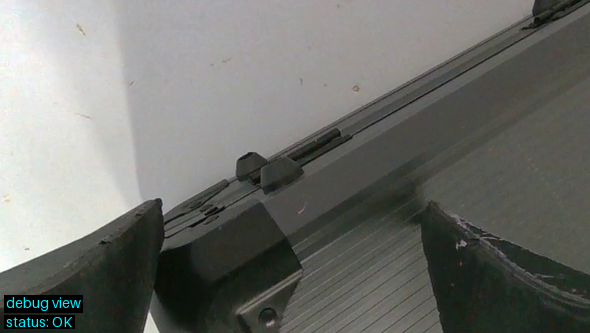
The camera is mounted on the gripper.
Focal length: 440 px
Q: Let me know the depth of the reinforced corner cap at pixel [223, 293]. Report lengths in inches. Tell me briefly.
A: Estimated at 5.1 inches.
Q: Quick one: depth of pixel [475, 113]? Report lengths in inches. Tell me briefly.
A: It's roughly 6.3 inches from the lens.
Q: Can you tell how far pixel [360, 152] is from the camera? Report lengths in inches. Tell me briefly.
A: The camera is 5.9 inches from pixel [360, 152].
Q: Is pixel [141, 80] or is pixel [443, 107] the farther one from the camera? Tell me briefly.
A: Pixel [141, 80] is more distant.
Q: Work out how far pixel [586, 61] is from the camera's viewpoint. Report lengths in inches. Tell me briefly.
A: About 6.9 inches.
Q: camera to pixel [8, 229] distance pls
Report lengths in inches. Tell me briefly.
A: Around 7.9 inches.
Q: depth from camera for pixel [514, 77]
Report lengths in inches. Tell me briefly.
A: Depth: 6.6 inches.
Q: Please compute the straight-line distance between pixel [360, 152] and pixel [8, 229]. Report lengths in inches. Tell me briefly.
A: I'd say 6.4 inches.
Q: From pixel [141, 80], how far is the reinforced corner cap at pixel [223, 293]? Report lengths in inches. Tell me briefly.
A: Somewhere around 5.0 inches.
